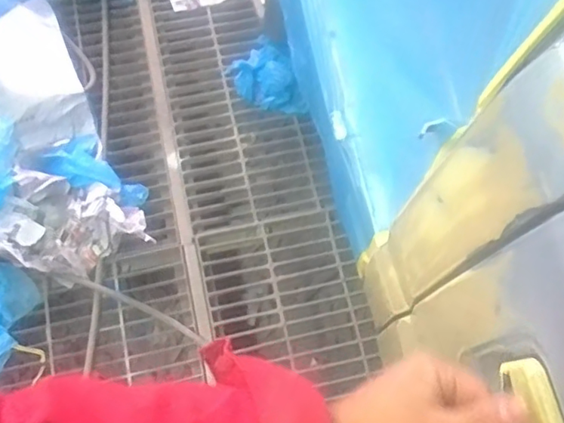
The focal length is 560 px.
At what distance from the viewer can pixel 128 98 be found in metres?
1.657

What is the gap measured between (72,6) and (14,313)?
0.875 m

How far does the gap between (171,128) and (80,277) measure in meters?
0.462

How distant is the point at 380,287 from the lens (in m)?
0.752

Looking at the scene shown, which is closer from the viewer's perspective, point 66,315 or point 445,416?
point 445,416

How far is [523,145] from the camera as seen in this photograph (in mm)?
356

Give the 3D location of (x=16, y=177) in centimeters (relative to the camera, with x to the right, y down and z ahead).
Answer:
(-61.9, -7.8, 134.3)

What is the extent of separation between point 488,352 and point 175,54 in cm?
144.4

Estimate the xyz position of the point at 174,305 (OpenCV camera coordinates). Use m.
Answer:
(-0.276, 0.241, 1.461)

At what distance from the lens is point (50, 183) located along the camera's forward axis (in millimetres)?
1413

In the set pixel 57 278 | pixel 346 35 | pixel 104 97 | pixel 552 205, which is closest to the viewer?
pixel 552 205

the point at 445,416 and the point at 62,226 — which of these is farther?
the point at 62,226

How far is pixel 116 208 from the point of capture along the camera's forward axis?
4.530ft

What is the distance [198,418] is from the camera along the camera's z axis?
1.176 ft

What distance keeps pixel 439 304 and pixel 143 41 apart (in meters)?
1.431

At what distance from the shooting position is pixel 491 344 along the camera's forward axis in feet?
1.423

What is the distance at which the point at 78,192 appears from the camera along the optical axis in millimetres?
1430

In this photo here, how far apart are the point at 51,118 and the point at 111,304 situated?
50.0 centimetres

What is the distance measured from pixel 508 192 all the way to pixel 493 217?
0.030 m

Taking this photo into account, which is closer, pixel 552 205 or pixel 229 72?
pixel 552 205

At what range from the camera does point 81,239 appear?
1400 mm

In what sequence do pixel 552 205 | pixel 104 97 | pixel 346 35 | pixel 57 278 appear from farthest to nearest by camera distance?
pixel 104 97 > pixel 57 278 > pixel 346 35 > pixel 552 205

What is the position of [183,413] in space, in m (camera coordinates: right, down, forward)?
(-0.062, 0.127, 0.358)
